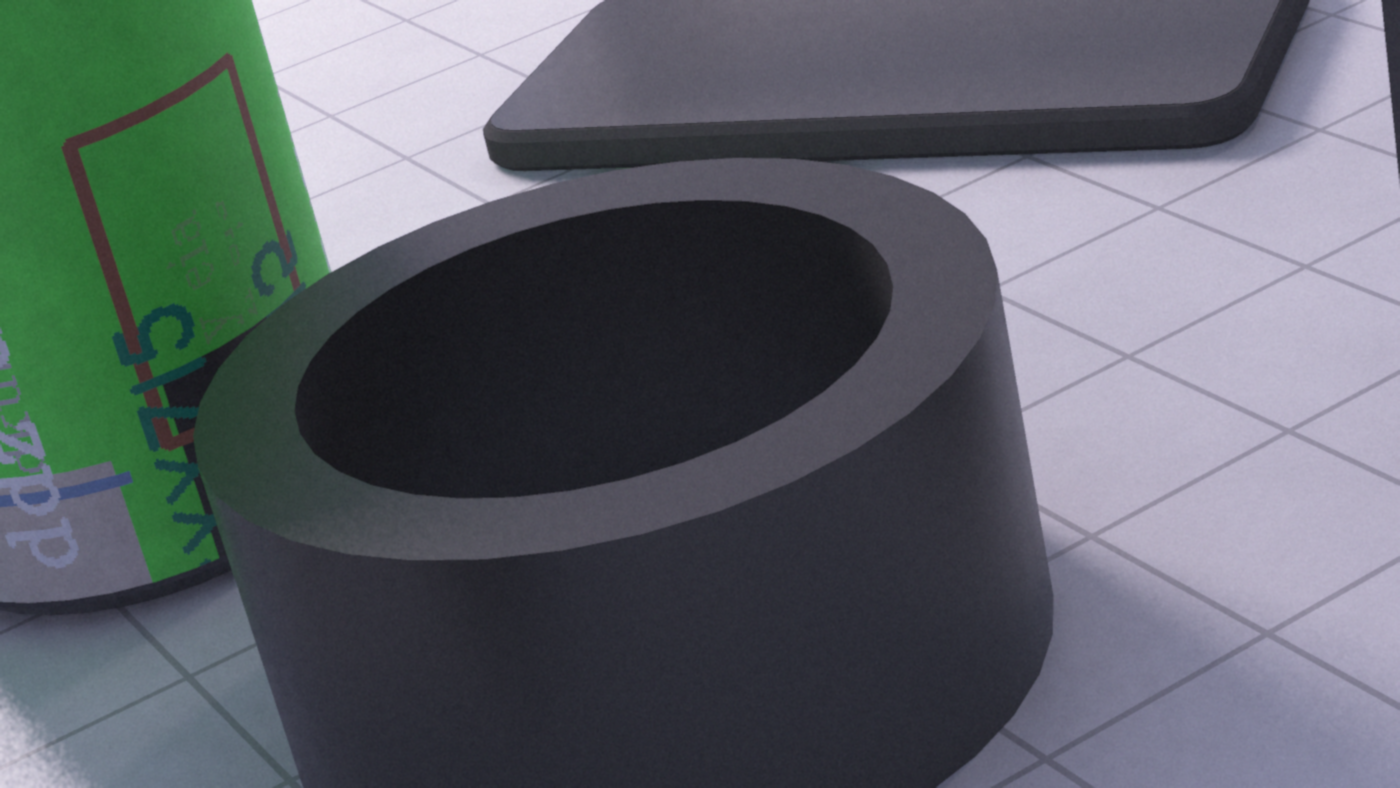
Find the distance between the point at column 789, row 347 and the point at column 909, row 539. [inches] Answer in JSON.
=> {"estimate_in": 2.7}
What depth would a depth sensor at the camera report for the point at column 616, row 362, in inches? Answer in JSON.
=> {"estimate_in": 16.0}
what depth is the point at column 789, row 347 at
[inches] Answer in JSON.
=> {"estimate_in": 15.6}
